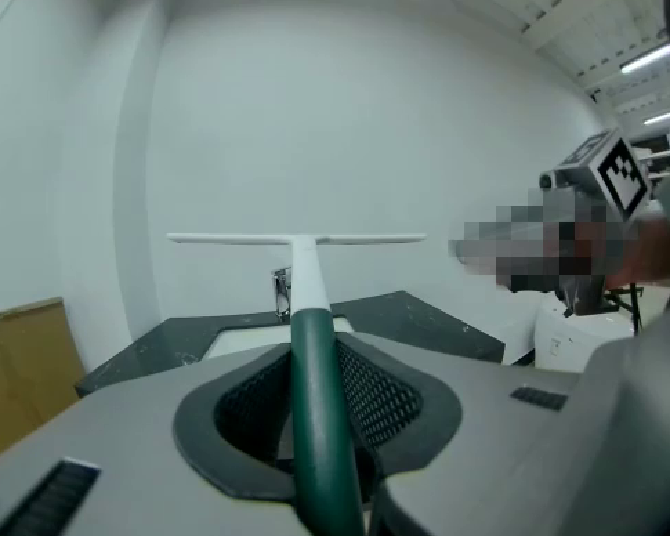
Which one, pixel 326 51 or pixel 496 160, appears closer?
pixel 326 51

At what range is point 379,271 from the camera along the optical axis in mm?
880

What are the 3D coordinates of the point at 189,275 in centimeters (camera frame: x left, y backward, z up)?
(55.6, -69.9, -4.5)

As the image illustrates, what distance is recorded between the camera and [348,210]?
32.33 inches

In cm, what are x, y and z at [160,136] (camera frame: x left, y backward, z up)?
(72.1, -58.1, 53.2)

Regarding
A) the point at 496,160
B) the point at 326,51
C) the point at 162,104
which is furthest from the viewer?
the point at 496,160

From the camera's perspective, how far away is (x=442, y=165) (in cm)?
88.4

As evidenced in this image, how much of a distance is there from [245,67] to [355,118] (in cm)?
57.1

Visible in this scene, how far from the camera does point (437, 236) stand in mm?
928

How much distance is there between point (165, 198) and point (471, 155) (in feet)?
4.850

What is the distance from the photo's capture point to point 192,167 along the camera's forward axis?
0.644 m

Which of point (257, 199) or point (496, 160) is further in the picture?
point (496, 160)

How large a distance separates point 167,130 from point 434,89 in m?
1.321

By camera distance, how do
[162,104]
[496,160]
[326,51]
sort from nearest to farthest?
1. [162,104]
2. [326,51]
3. [496,160]

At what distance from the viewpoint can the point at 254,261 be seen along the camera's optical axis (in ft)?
2.486

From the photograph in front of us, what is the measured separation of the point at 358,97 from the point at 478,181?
759 millimetres

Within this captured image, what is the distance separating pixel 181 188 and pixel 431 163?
1101 millimetres

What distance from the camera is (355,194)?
2.681 ft

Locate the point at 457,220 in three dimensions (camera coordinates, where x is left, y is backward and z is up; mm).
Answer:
(-608, -944, 217)

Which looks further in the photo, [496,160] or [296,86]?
[496,160]

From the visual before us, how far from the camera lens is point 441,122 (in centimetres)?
85.2

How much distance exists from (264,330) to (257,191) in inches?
20.21

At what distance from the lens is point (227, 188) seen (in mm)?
693
